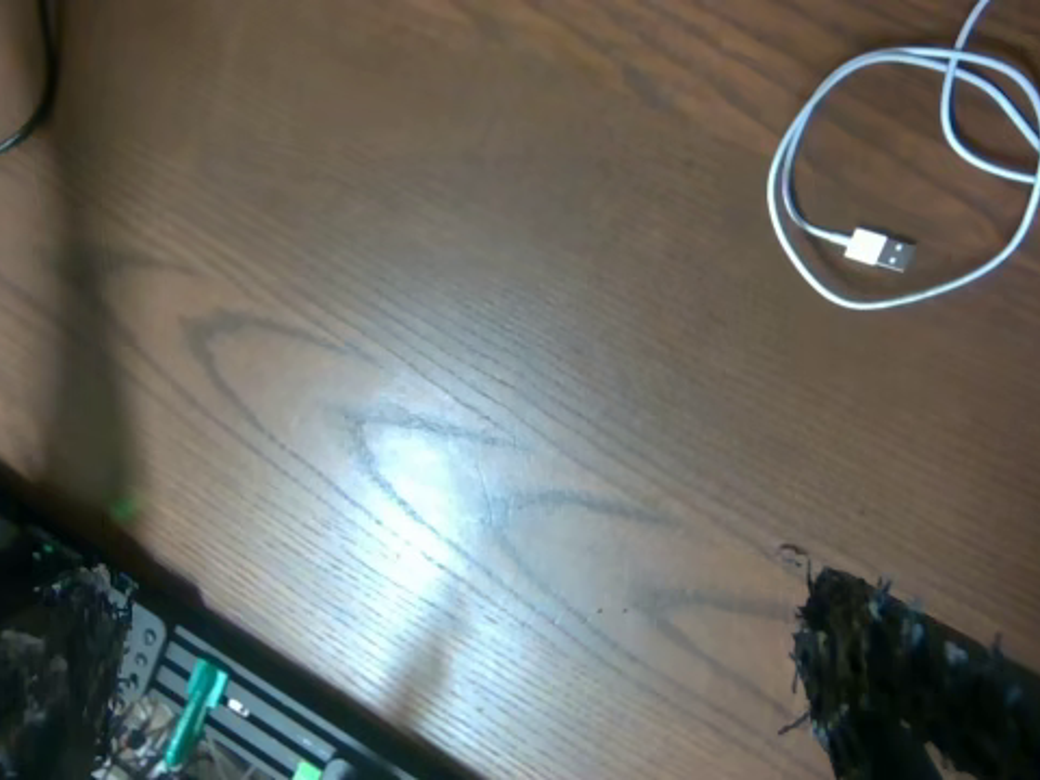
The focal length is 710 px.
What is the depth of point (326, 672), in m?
0.440
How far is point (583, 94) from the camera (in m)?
0.343
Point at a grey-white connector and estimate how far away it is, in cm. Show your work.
Location: (878, 250)
Opposite edges: (849, 242), (910, 257)
Apparent size = sqrt((910 - 849)^2 + (257 - 242)^2) = 63 px
Physical size: about 2.7 cm
Distance = focal length * physical size / apparent size = 710 * 2.7 / 63 = 30.4 cm
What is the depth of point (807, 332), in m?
0.333
